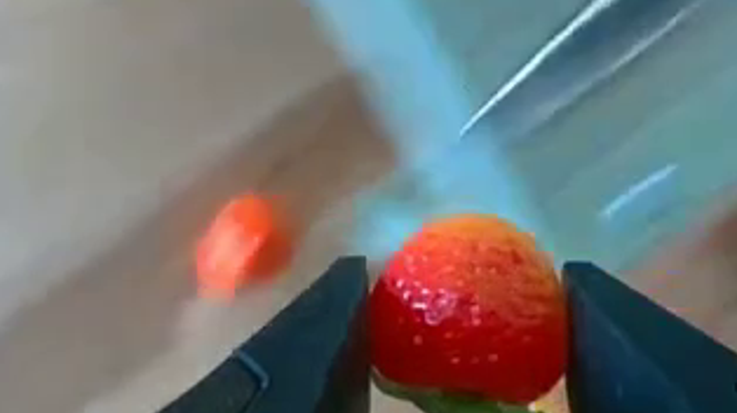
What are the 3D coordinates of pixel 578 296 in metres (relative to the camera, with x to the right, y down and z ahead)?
(0.026, 0.011, 0.093)

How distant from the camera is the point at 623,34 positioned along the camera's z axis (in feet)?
0.49

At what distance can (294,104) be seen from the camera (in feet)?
0.94

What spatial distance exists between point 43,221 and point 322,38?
0.12m

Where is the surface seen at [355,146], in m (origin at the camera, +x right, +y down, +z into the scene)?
(-0.005, -0.023, 0.294)

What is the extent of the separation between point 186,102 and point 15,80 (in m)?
0.06

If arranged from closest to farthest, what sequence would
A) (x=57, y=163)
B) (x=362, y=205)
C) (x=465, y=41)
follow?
(x=465, y=41), (x=57, y=163), (x=362, y=205)

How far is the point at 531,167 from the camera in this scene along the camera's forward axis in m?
0.15

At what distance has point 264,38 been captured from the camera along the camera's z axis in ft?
0.93

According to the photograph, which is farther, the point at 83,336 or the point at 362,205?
the point at 362,205

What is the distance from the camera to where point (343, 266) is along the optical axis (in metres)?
0.10

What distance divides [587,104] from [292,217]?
159 mm

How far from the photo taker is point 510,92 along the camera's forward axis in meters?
0.14

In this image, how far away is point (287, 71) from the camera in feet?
0.94

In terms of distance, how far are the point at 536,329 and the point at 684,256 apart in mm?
270

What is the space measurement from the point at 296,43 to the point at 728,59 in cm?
16.7

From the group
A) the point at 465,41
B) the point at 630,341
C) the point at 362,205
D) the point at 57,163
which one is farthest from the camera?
the point at 362,205

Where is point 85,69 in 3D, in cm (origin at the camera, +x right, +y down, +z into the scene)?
(-9.9, -4.8, 26.7)

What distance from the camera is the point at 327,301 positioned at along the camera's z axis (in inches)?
3.55

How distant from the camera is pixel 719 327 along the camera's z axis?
1.123 feet

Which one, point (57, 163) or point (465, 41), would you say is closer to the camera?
point (465, 41)

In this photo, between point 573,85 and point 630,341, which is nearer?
point 630,341

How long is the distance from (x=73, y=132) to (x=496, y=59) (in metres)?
0.18
